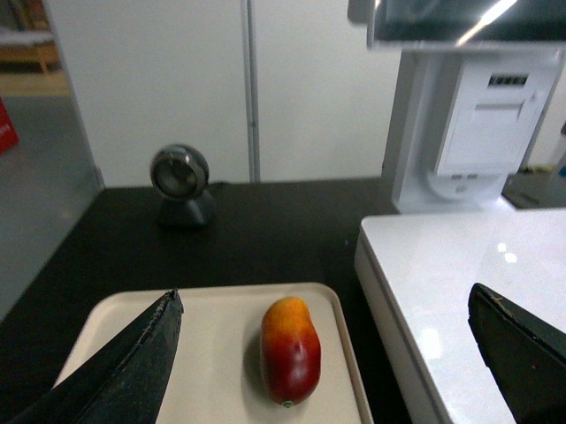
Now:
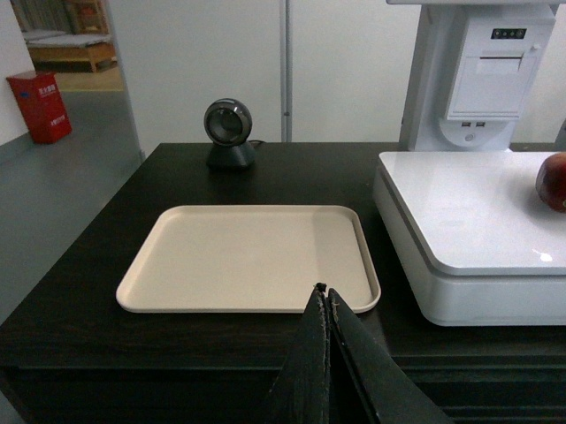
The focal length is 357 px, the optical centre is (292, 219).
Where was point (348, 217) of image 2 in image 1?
[328, 299]
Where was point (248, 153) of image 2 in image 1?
[207, 205]
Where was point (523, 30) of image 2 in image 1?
[524, 76]
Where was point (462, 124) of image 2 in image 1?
[452, 177]
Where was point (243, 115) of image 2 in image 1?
[197, 165]
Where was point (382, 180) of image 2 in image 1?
[366, 258]
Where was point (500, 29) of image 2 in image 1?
[498, 75]
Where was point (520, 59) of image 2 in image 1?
[520, 108]
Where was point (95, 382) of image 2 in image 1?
out of view
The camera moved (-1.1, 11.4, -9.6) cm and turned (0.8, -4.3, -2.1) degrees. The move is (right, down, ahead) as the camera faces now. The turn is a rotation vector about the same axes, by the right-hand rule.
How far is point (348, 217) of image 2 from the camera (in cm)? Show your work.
Match in image 1: (328, 299)
Lens distortion: small
Without the rotation = (328, 299) rotated by (-0.8, 4.3, 2.1) degrees = (352, 307)
Parallax in y = 307 - 217 = 90 px
Pixels from centre = 307 - 219 = 88 px
Depth = (focal length * move down - pixels from centre * move ahead) / parallax = (357 * 11.4 - 88 * (-9.6)) / 90 = (4069.8 - (-844.8)) / 90 = 4914.6 / 90 = 54.6 cm
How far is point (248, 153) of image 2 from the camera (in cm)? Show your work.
Match in image 1: (207, 205)
Lens distortion: small
Without the rotation = (207, 205) rotated by (-0.8, 4.3, 2.1) degrees = (235, 208)
Parallax in y = 208 - 153 = 55 px
Pixels from centre = 208 - 219 = -11 px
Depth = (focal length * move down - pixels from centre * move ahead) / parallax = (357 * 11.4 - (-11) * (-9.6)) / 55 = (4069.8 - 105.6) / 55 = 3964.2 / 55 = 72.1 cm
